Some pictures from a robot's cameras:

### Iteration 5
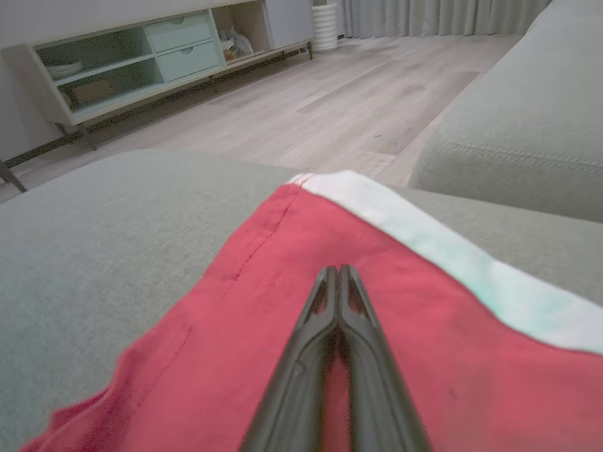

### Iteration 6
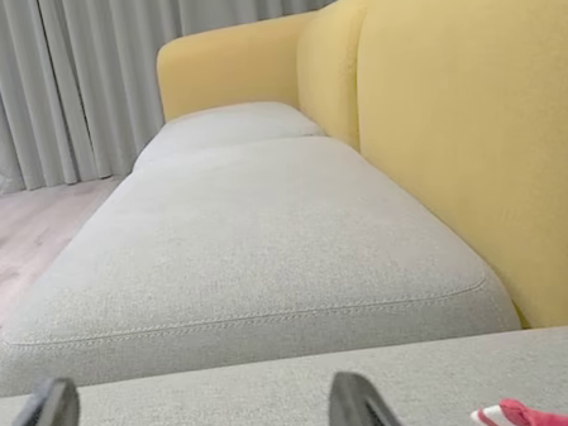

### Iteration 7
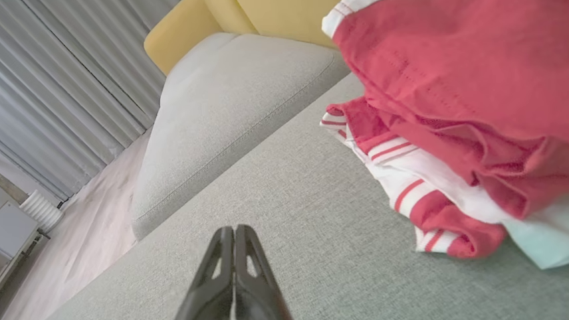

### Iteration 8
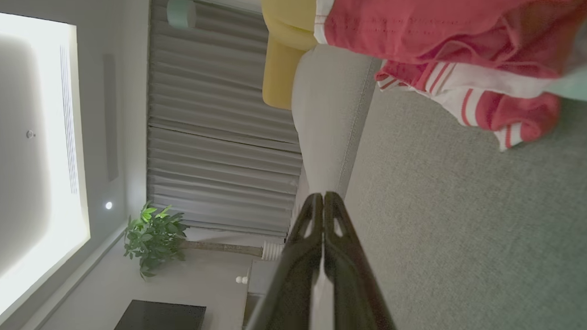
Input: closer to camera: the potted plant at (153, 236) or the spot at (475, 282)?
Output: the spot at (475, 282)
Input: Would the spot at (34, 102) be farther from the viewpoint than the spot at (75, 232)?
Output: no
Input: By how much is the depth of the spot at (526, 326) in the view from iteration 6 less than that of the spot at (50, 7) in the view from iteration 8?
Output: 5.4 feet
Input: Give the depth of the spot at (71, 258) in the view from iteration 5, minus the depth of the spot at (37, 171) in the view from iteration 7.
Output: -10.2 feet
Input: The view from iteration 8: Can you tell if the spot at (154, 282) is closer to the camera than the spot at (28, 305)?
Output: no
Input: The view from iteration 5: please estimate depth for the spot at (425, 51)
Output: ~8.0 feet
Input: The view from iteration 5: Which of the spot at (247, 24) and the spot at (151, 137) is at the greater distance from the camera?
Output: the spot at (247, 24)
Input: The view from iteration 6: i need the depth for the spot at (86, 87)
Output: ~11.7 feet
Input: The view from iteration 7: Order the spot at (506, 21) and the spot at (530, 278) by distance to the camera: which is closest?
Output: the spot at (530, 278)
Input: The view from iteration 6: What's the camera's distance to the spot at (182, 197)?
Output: ~3.3 feet
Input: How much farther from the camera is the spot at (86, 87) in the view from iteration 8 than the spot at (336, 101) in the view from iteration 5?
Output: 3.8 feet
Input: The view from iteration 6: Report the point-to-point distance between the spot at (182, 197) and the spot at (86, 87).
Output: ~9.2 feet
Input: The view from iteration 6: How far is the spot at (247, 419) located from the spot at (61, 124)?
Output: ~11.6 feet
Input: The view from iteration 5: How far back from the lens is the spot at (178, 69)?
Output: ~6.4 feet
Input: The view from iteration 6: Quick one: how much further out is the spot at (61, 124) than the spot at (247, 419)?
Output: ~10.7 feet
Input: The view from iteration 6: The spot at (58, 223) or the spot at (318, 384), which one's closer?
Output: the spot at (318, 384)
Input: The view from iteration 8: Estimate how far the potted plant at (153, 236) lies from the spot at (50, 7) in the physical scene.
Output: ~7.5 feet
